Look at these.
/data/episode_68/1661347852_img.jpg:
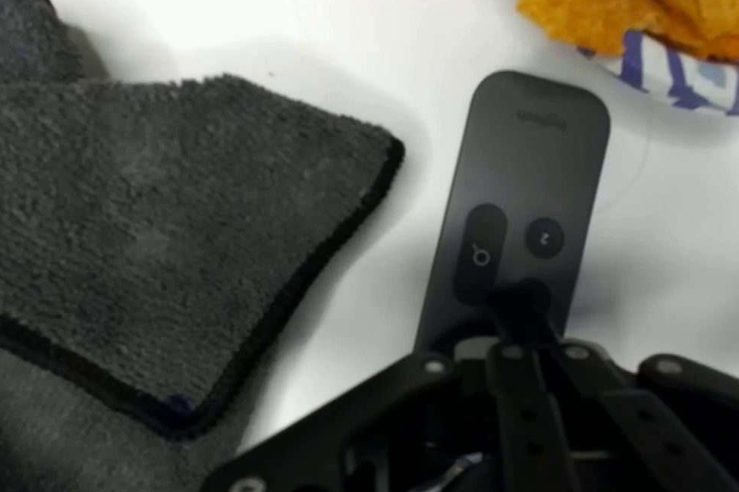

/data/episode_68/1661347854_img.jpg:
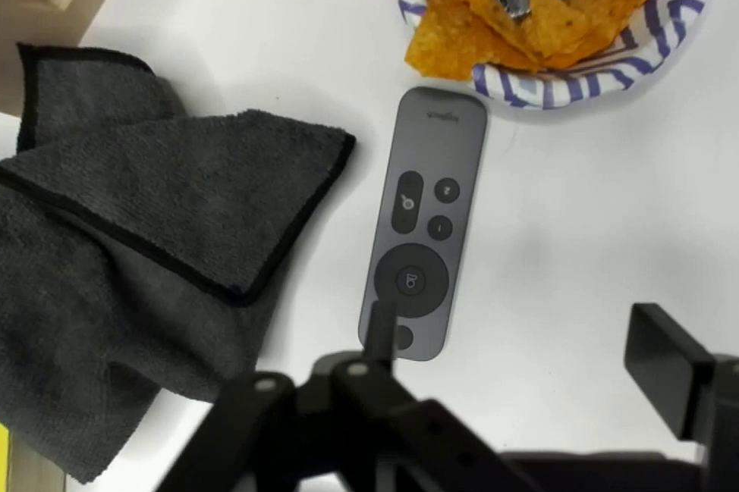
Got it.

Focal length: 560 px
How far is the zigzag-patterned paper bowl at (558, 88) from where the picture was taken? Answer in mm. approx. 254 mm
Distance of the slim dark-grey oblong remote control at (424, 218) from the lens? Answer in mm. approx. 294 mm
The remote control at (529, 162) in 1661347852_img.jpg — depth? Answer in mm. approx. 181 mm
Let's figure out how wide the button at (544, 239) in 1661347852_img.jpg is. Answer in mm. approx. 14 mm
